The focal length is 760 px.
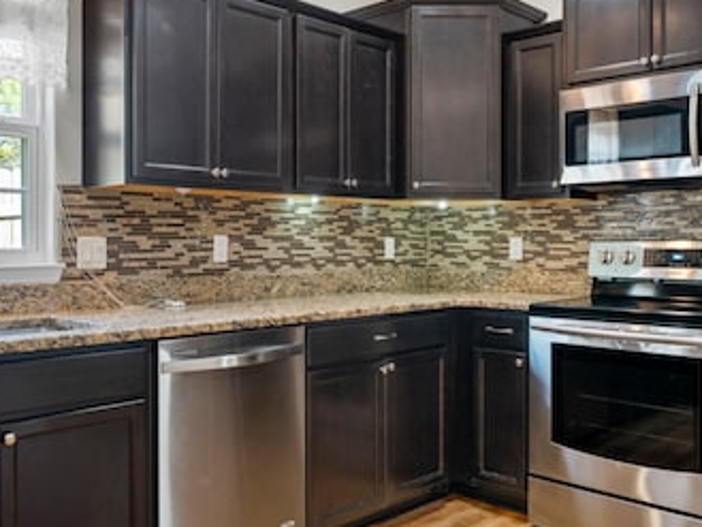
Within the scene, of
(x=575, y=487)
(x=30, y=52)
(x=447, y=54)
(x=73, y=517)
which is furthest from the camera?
(x=447, y=54)

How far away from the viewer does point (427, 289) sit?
14.2ft

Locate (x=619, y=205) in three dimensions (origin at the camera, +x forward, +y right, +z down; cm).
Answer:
(362, 126, -27)

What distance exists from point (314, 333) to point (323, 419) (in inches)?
13.1

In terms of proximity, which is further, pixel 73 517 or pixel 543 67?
pixel 543 67

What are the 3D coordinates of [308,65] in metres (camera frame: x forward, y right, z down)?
(3.23, -0.19, -0.86)

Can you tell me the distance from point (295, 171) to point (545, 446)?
1537mm

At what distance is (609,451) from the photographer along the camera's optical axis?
3012mm

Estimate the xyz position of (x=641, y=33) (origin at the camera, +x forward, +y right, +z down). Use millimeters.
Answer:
(3154, 1191, -952)

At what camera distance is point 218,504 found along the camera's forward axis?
2513 millimetres

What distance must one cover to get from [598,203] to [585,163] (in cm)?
41

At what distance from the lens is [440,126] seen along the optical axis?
12.1 feet

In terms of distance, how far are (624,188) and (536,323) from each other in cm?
77

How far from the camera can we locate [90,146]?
276 cm

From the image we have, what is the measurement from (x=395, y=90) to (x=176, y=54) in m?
1.29

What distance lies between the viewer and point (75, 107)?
2797mm

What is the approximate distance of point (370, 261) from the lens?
4.03 meters

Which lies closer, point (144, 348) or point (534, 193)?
point (144, 348)

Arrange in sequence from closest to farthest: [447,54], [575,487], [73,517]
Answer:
[73,517]
[575,487]
[447,54]

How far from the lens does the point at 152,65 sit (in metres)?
2.68

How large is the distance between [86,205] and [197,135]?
50 centimetres

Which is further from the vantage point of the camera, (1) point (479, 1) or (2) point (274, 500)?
(1) point (479, 1)

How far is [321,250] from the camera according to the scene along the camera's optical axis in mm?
3761
